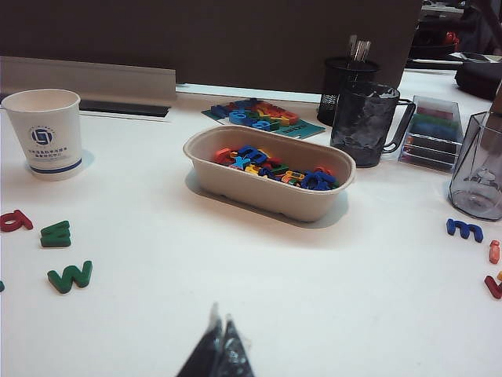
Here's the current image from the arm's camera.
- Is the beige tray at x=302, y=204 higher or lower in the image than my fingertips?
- Higher
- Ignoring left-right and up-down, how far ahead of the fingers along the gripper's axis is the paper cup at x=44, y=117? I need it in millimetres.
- 276 millimetres
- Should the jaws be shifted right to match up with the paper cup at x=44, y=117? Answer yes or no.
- No
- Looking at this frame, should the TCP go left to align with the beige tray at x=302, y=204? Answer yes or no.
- No
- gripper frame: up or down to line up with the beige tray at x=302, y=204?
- Down
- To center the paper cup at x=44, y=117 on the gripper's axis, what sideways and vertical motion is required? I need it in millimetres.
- Left: 208 millimetres, then down: 46 millimetres
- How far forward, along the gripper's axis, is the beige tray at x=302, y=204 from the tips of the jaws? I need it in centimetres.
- 22.7 centimetres
